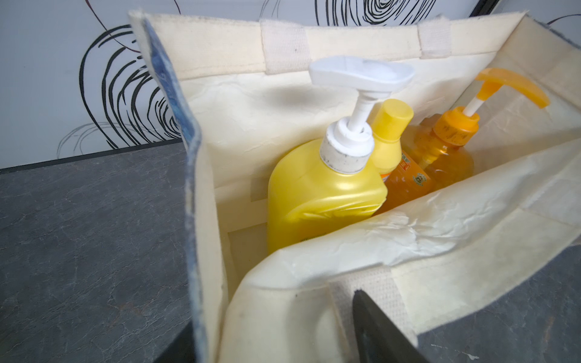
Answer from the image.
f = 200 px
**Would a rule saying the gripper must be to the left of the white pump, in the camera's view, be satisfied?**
Yes.

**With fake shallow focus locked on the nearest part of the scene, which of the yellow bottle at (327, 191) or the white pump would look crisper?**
The white pump.

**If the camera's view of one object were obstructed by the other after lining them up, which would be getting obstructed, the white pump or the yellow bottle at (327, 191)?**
The yellow bottle.

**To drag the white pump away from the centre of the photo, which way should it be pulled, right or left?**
Right.

